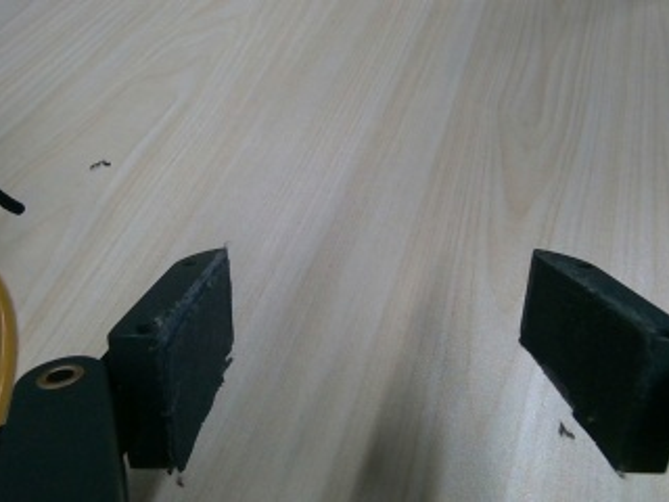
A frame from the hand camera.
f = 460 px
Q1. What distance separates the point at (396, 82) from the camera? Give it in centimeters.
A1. Approx. 21.9cm

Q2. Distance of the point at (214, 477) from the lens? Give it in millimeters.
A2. Approx. 128mm

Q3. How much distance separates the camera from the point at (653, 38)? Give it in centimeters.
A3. Approx. 23.6cm

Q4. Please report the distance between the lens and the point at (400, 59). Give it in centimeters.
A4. Approx. 22.8cm

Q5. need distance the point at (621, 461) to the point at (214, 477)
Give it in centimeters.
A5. Approx. 10.3cm

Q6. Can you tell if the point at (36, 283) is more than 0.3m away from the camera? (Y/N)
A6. N

